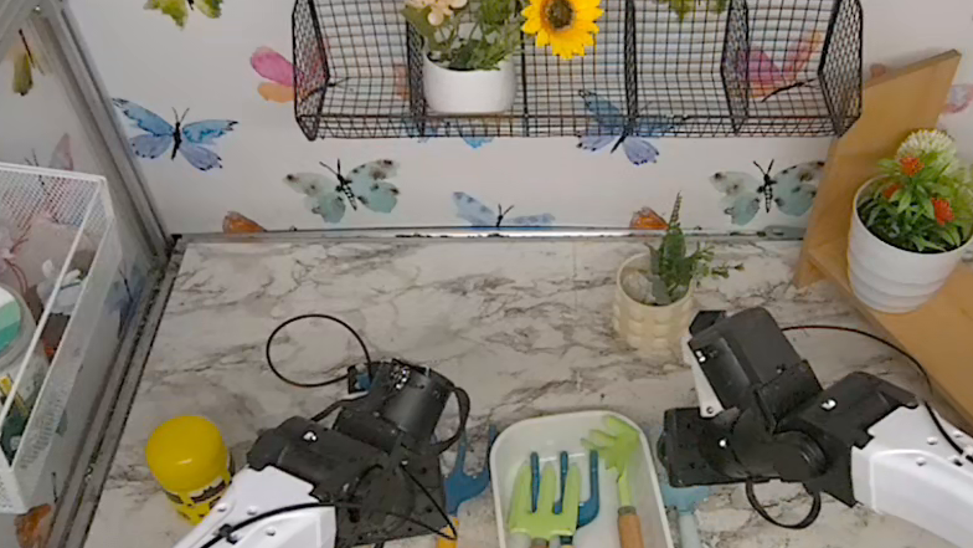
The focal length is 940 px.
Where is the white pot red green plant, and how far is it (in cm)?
(912, 218), 94.5 cm
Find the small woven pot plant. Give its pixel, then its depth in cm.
(653, 291), 104.4 cm
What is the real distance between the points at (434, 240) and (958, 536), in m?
0.860
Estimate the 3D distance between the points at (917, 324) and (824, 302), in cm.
13.8
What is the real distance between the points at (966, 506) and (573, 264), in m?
0.730
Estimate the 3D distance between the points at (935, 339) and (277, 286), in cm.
79.4
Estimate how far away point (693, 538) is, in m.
0.952
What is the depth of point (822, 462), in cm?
61.6
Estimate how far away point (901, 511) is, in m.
0.585
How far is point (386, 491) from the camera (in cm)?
61.9
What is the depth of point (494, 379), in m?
1.098
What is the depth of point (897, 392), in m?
0.624
